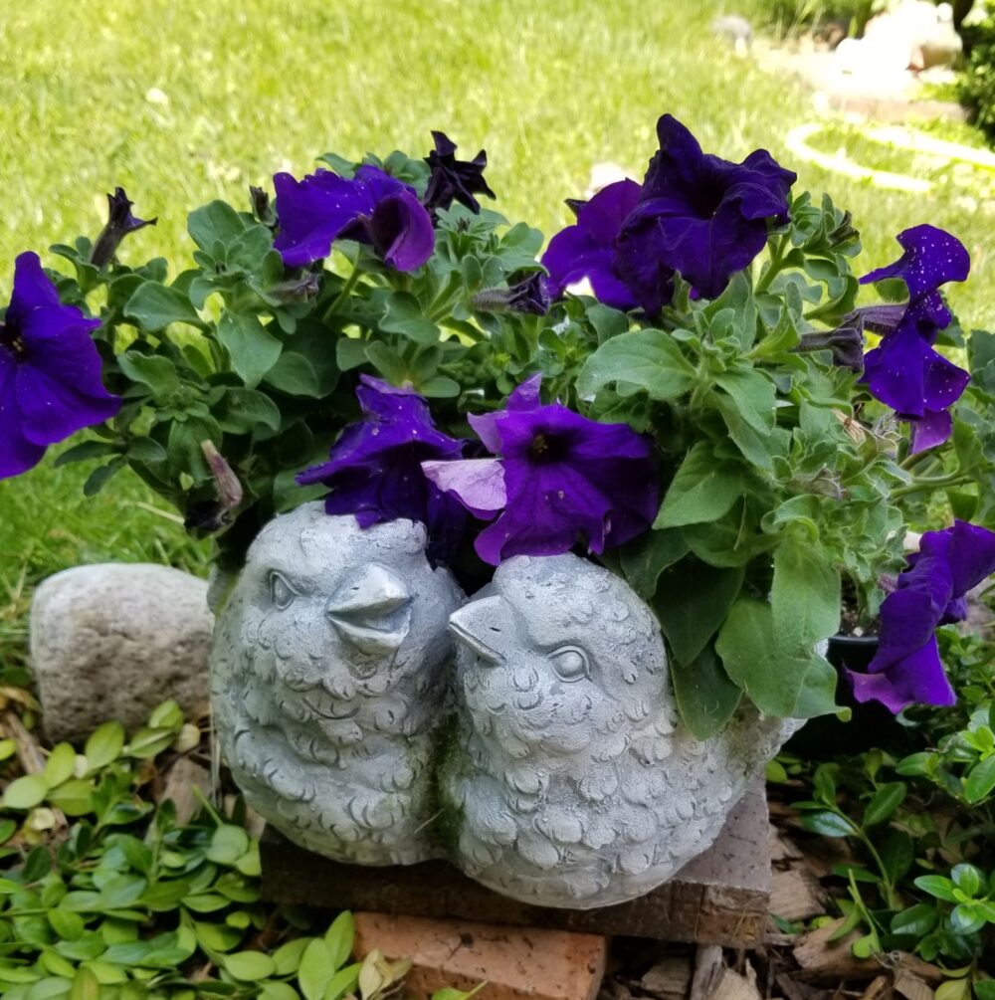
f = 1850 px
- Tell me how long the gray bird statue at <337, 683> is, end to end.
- 13.2 cm
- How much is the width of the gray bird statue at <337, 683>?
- 8.7 cm
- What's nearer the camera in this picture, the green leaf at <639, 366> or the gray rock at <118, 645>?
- The green leaf
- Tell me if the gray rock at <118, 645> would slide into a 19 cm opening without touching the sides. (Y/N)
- Y
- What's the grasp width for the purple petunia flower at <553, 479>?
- 8.3 cm
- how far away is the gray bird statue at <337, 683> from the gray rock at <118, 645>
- 27.5 cm
